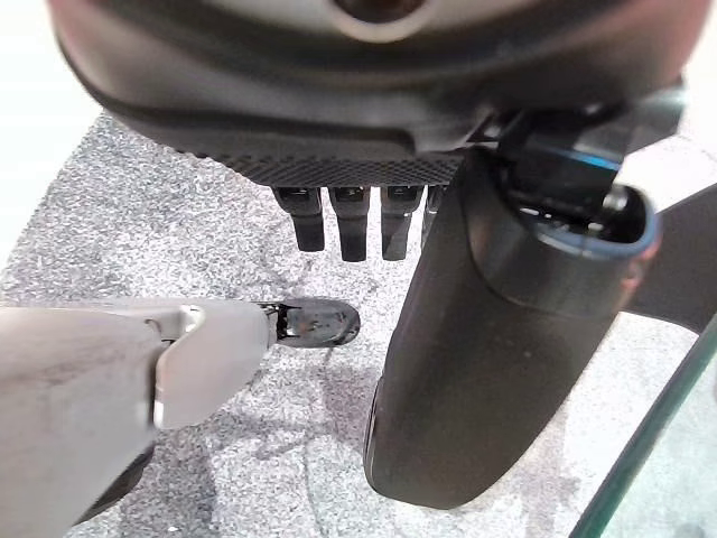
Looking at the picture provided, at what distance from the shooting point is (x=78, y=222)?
18.07 inches

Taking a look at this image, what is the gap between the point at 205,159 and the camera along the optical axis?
1.640ft

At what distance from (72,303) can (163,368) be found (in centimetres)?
43.0

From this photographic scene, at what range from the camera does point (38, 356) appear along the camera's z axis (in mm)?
84

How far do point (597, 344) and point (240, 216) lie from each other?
514mm

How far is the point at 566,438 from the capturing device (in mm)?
540

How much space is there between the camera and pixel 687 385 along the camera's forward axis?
164mm

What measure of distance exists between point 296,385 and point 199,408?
1.045 feet

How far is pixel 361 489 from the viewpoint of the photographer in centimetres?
48.6

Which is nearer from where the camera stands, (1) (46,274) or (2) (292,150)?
(2) (292,150)

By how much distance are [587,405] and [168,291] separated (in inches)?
26.14

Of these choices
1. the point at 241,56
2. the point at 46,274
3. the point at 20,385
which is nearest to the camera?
the point at 241,56

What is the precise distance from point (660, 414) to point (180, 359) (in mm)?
230

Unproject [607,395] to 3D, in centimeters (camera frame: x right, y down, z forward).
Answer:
(38.6, 18.3, 56.2)

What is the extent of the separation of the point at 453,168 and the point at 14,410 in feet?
0.38

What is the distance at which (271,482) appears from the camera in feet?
1.53

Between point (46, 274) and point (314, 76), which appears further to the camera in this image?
point (46, 274)

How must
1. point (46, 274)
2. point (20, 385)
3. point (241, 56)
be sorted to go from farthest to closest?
point (46, 274) → point (20, 385) → point (241, 56)

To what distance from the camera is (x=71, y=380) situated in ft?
0.30

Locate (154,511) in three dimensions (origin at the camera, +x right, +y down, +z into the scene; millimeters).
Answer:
(-289, 298, 444)

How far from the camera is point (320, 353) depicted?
1.646 ft

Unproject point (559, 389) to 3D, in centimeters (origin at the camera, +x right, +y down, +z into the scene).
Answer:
(3.3, 1.9, 6.1)

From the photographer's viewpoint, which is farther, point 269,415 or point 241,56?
point 269,415
